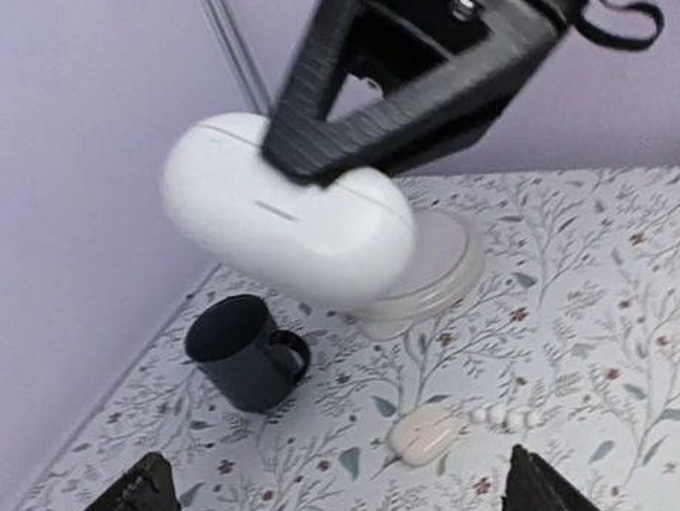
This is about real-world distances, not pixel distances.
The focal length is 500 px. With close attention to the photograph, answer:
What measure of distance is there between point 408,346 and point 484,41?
39.5 cm

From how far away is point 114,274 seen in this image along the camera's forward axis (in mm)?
628

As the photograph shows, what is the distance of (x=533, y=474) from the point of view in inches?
3.37

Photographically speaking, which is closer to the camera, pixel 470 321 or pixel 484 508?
pixel 484 508

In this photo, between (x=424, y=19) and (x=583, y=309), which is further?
(x=583, y=309)

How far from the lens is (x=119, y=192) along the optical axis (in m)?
0.63

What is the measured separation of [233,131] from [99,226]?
0.56 meters

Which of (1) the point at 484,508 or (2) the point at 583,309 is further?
(2) the point at 583,309

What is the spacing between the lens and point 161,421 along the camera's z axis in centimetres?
53.0

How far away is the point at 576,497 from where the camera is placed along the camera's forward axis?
75mm

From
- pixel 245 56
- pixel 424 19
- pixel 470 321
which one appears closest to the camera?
pixel 424 19

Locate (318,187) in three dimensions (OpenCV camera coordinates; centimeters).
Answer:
(-0.5, -1.6, 11.7)

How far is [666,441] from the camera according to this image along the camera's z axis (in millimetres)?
296

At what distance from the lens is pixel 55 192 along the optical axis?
55.6cm

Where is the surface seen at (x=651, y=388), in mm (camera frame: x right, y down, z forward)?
(243, 107, 334)

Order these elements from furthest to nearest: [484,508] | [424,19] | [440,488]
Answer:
1. [440,488]
2. [484,508]
3. [424,19]

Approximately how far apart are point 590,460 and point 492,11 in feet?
1.07

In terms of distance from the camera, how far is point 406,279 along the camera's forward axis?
51.9cm

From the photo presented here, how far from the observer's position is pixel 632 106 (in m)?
0.55

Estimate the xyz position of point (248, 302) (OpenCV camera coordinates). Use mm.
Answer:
(-92, 47, 494)

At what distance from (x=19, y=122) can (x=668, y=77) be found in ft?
2.63

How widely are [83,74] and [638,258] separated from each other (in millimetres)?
696

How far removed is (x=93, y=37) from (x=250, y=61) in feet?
0.89
